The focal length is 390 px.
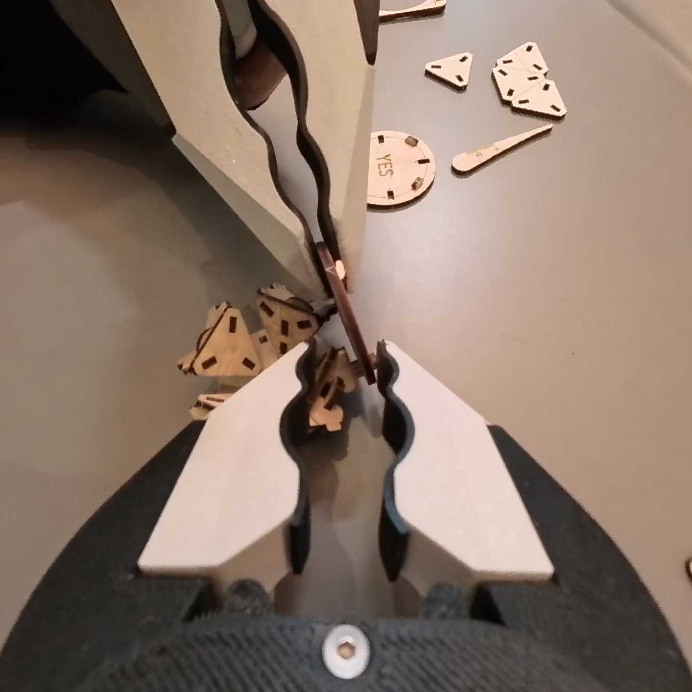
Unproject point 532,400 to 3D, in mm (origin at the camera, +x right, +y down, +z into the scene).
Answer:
(78, 24, 161)

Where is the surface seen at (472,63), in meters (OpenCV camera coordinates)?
(0.078, -0.169, 0.255)

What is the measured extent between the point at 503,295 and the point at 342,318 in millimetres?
97

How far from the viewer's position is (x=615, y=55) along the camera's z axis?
24.7 cm

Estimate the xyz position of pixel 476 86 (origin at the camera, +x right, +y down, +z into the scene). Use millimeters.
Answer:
(78, -150, 246)

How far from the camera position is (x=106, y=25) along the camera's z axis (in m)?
0.111

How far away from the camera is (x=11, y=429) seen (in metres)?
0.173

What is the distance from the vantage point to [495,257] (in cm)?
19.4

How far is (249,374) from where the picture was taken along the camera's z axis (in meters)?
0.156

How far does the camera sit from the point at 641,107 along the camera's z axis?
0.747 ft

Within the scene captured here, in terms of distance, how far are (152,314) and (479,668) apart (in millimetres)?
193

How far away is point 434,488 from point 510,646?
30 millimetres

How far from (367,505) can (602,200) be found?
188 millimetres

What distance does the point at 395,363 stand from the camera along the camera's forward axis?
11.8 cm

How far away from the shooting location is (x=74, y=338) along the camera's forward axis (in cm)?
19.2

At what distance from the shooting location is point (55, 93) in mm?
255

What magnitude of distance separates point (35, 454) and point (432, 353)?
0.583 ft

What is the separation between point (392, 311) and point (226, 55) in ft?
0.357
